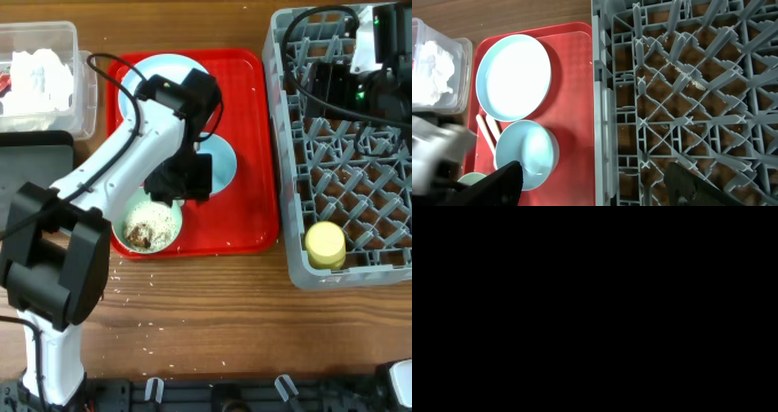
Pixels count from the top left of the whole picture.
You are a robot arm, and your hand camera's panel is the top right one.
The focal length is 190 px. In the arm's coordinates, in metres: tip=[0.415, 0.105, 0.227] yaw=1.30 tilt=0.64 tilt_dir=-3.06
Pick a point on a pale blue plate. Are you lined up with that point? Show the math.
Pale blue plate: pixel (513, 71)
Where the gripper would land if it went straight down: (627, 144)
Gap right in the image ≈ -0.240 m
Gap up in the image ≈ 0.149 m
Image right, in the arm's axes = (cos(yaw), sin(yaw)) = (cos(1.30), sin(1.30)) = (0.267, 0.964)
Image up, in the arm's axes = (-sin(yaw), cos(yaw)) = (-0.964, 0.267)
Move = gap right × image right + gap up × image up = -0.240 × (0.267, 0.964) + 0.149 × (-0.964, 0.267) = (-0.208, -0.192) m
New position = tip + move = (0.415, 0.105) + (-0.208, -0.192) = (0.207, -0.087) m
Distance to move = √((-0.208)² + (-0.192)²) = 0.283 m
Lined up (within 0.02 m)? 0.283 ≥ 0.02, so no
